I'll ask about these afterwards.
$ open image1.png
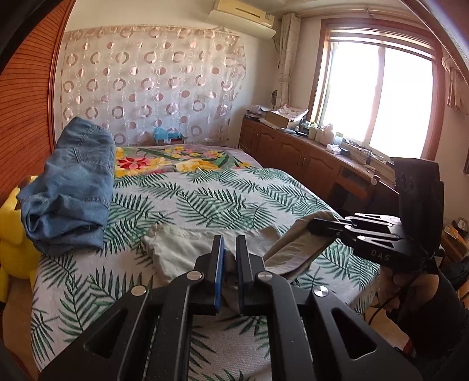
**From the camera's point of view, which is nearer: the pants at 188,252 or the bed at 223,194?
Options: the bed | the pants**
the pants

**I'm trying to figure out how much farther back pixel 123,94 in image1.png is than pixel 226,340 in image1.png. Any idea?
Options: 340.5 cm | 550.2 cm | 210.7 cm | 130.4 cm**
130.4 cm

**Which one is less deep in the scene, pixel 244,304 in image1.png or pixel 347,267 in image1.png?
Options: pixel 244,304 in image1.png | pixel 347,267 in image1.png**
pixel 244,304 in image1.png

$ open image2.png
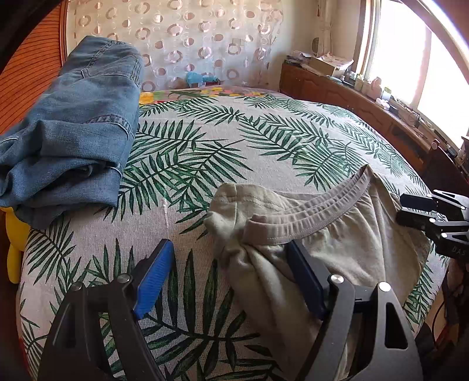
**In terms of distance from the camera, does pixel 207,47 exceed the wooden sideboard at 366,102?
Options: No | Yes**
Yes

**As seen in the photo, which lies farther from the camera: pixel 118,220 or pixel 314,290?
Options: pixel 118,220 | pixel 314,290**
pixel 118,220

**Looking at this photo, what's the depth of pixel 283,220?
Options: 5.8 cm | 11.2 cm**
11.2 cm

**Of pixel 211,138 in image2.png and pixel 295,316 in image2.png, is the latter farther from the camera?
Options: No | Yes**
No

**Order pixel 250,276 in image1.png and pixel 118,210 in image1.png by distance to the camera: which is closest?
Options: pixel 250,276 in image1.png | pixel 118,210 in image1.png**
pixel 250,276 in image1.png

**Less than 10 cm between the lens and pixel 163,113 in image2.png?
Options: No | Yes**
No

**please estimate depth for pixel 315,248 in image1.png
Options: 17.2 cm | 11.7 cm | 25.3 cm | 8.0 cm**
17.2 cm

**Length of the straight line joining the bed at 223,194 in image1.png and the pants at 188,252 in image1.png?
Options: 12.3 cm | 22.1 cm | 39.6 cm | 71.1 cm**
22.1 cm

